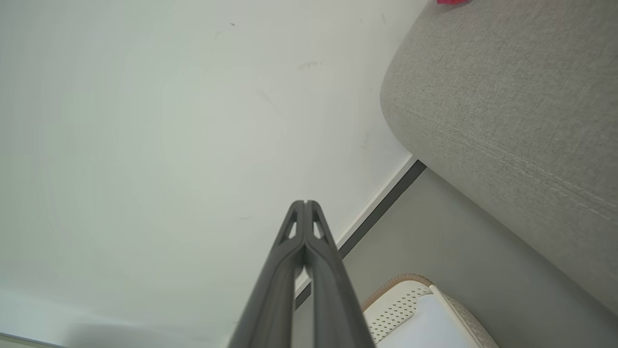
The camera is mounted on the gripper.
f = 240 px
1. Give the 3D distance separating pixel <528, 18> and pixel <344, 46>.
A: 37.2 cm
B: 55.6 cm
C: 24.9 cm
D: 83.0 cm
A
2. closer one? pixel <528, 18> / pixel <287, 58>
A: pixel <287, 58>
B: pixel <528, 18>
B
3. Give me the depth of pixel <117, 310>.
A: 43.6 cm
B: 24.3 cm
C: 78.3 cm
C
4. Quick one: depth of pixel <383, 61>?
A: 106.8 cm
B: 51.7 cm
B
